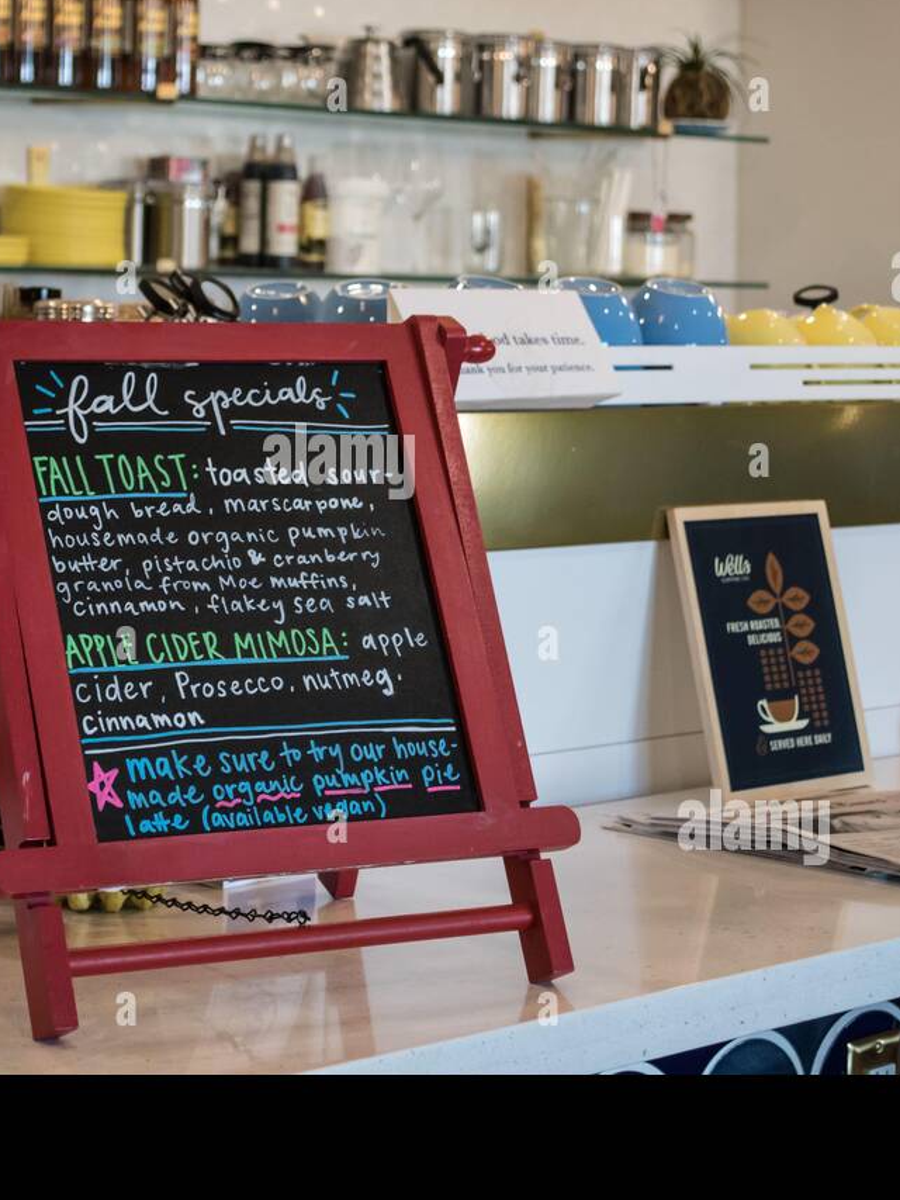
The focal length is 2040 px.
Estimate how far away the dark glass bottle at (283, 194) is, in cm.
505.1
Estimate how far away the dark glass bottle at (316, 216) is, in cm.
514.8
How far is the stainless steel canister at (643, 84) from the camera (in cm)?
570.7
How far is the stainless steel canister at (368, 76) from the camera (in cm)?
531.6
